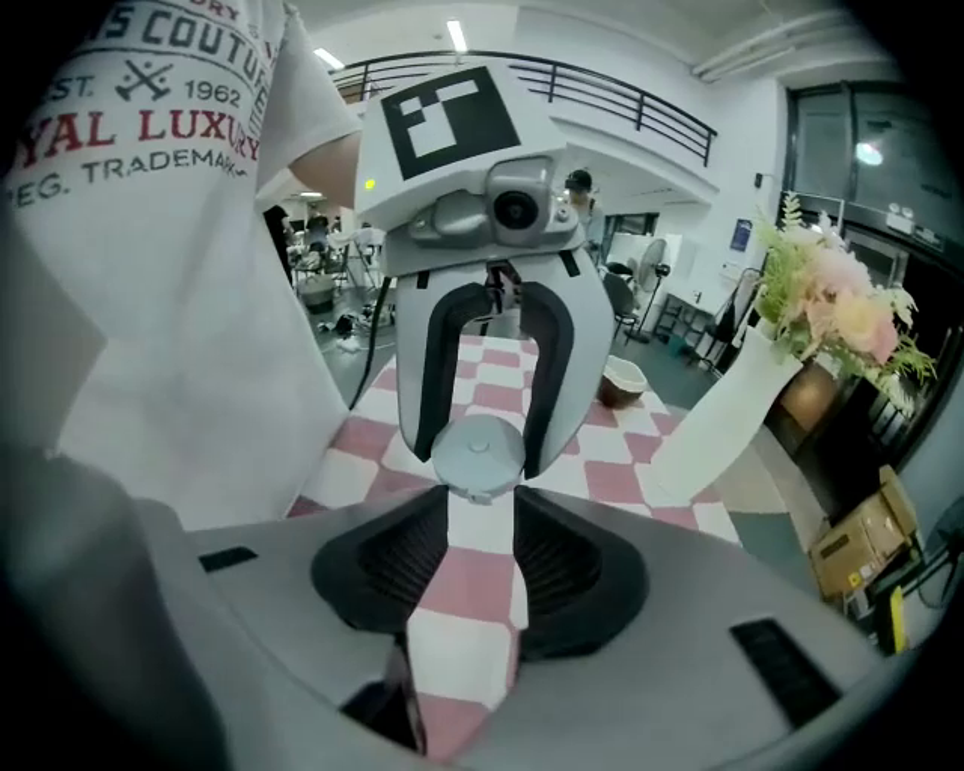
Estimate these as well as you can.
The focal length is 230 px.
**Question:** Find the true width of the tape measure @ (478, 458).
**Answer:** Around 4.9 cm

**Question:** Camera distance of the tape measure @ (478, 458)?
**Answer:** Around 12.1 cm

